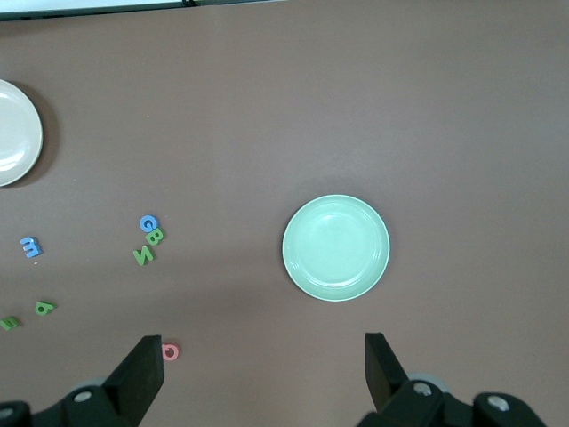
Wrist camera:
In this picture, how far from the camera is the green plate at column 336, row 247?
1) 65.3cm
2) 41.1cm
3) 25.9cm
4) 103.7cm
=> 1)
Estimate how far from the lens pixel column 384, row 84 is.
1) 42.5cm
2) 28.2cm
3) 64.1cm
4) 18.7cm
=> 3)
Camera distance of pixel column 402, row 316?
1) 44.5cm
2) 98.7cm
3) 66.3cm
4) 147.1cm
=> 3)
